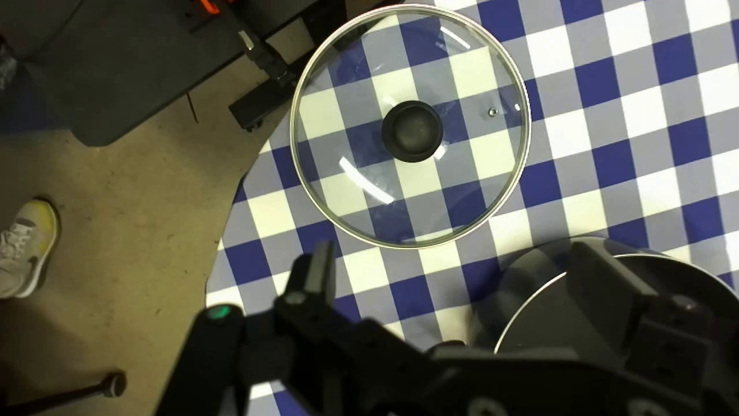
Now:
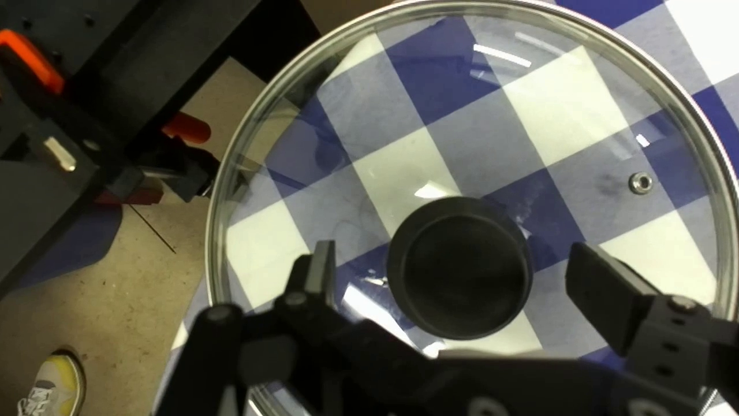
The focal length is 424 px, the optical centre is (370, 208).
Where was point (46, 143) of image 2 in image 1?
[239, 32]
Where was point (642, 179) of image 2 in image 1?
[493, 110]
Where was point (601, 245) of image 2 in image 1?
[474, 138]
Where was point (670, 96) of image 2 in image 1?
[515, 79]
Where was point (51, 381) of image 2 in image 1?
[31, 220]
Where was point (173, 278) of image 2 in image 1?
[155, 154]
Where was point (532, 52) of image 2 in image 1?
[465, 43]
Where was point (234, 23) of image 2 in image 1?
out of view
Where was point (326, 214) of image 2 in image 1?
[353, 99]
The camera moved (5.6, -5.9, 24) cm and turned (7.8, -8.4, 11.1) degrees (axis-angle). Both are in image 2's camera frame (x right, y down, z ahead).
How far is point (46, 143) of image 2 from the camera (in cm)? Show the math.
In image 1: (239, 32)
Lens distortion: small
With the camera's turn undone = (239, 32) rotated by (-7.8, 8.4, -11.1) degrees = (285, 121)
Parallax in x = 285 - 46 = 239 px
Pixels from centre = 285 - 370 = -85 px
Depth = (focal length * move right - pixels from centre * move ahead) / parallax = (424 * 5.6 - (-85) * 24) / 239 = (2374.4 - (-2040)) / 239 = 4414.4 / 239 = 18.5 cm
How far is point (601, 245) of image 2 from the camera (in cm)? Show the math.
In image 1: (474, 138)
Lens distortion: small
With the camera's turn undone = (474, 138) rotated by (-7.8, 8.4, -11.1) degrees = (530, 169)
Parallax in y = 169 - 245 = -76 px
Pixels from centre = 169 - 208 = -39 px
Depth = (focal length * move down - pixels from centre * move ahead) / parallax = (424 * (-5.9) - (-39) * 24) / (-76) = (-2501.6 - (-936)) / (-76) = -1565.6 / (-76) = 20.6 cm
